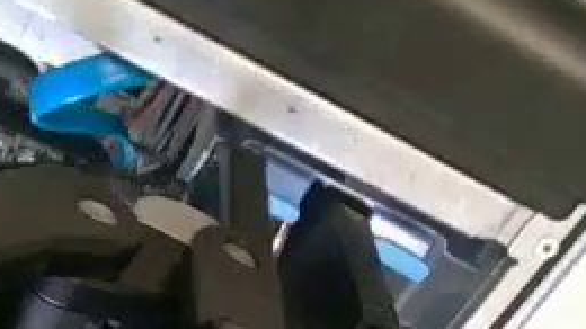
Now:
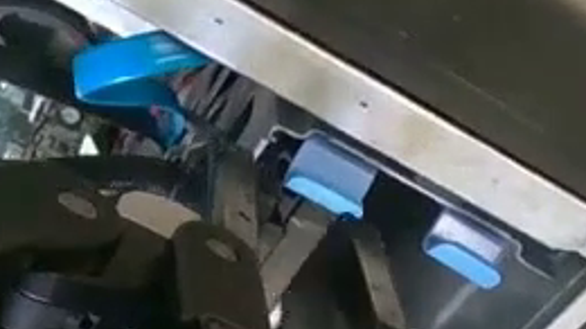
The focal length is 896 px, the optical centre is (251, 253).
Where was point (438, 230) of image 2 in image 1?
[373, 229]
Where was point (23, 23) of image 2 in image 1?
out of view
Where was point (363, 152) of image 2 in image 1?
[296, 157]
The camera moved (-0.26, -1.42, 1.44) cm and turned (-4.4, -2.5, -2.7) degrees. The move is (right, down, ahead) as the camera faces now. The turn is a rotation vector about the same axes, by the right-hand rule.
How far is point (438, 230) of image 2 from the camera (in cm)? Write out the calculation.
Same point in image 1: (373, 229)
Lens distortion: small
Without the rotation = (373, 229) rotated by (4.4, 2.5, 2.7) degrees = (416, 166)
Shift in y = 166 - 230 = -64 px
Pixels from centre = 166 - 253 = -87 px
Depth = (focal length * move down - pixels from centre * move ahead) / shift = (896 * (-1.42) - (-87) * 1.44) / (-64) = (-1272.32 - (-125.28)) / (-64) = -1147.04 / (-64) = 17.9 cm
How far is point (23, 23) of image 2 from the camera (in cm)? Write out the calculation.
Same point in image 1: out of view, so can't triangulate
Estimated depth ≈ 30.9 cm
